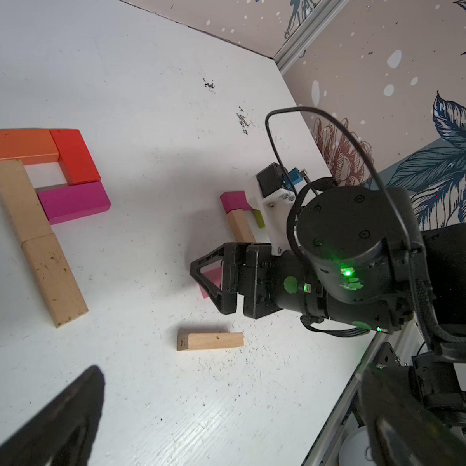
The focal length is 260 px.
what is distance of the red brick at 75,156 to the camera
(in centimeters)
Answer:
Looks like 27.9 centimeters.
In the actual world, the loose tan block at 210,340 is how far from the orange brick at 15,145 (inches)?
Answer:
10.4 inches
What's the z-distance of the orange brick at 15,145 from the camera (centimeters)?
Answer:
That's 24.8 centimeters.
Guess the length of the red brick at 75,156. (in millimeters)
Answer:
I'd put the red brick at 75,156 at 61 millimeters.
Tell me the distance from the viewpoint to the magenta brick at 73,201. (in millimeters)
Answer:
It's about 261 millimeters away.
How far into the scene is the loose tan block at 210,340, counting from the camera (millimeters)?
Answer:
Depth: 287 millimeters.
